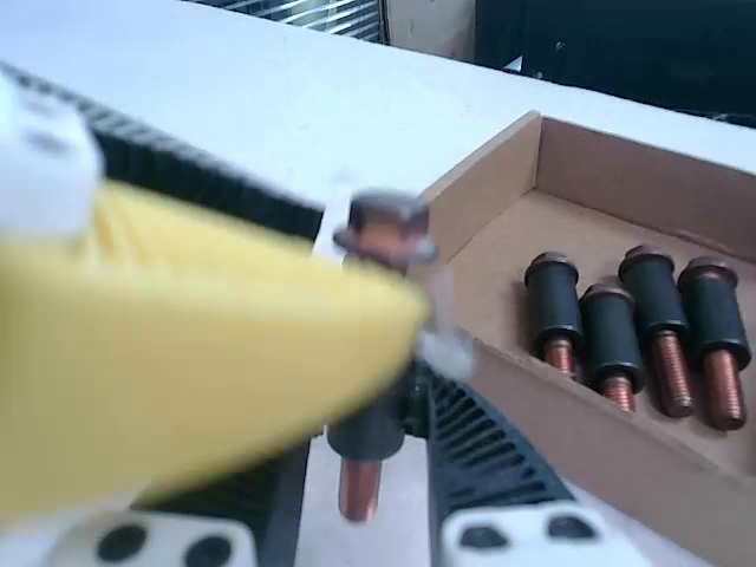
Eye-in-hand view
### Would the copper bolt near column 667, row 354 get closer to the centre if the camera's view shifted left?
no

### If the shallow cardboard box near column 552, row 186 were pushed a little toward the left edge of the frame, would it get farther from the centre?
no

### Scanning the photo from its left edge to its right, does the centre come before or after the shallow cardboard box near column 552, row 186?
before

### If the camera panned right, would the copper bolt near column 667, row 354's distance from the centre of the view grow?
no

